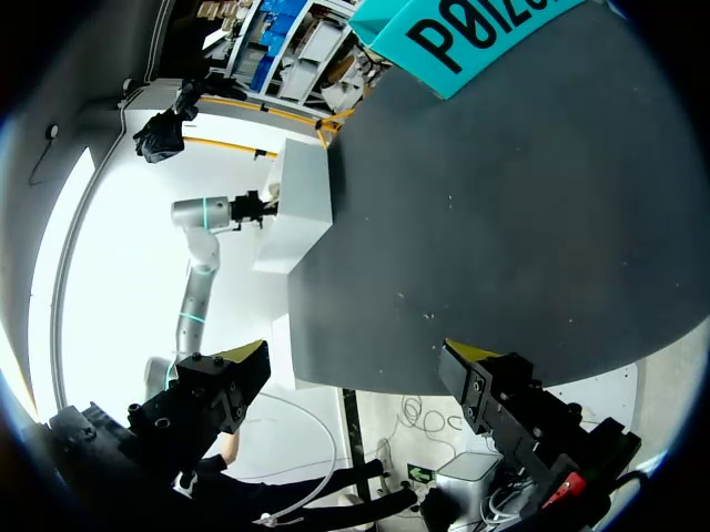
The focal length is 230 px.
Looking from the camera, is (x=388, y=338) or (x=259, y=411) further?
(x=259, y=411)

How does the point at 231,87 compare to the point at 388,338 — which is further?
the point at 231,87

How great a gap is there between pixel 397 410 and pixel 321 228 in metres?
1.295

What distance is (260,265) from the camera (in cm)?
74.3

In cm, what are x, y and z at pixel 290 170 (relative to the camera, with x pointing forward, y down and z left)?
(56.7, -24.5, 17.4)

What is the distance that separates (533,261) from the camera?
187 millimetres

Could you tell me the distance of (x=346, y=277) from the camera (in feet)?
1.608

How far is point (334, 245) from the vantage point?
1.829 feet

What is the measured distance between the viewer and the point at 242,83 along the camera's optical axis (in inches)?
68.35

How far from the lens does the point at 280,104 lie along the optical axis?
195.5 centimetres

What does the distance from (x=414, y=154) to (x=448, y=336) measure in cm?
28.4

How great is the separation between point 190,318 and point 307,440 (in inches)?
58.92

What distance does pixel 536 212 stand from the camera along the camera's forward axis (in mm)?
185

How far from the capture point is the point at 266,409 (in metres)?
1.338

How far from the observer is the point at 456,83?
0.255 metres

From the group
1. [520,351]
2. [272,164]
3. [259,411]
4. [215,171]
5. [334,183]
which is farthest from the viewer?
[272,164]

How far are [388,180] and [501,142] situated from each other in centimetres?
22.1

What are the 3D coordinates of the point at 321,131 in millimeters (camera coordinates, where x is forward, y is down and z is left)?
(1951, -1246, 333)

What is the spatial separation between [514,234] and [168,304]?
69.18 inches

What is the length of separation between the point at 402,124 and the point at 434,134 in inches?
3.84

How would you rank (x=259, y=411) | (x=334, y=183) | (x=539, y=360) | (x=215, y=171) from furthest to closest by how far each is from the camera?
(x=215, y=171) > (x=259, y=411) > (x=334, y=183) > (x=539, y=360)

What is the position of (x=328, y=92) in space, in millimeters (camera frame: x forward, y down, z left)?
(2005, -1819, 293)

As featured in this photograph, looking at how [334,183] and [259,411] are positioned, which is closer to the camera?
[334,183]
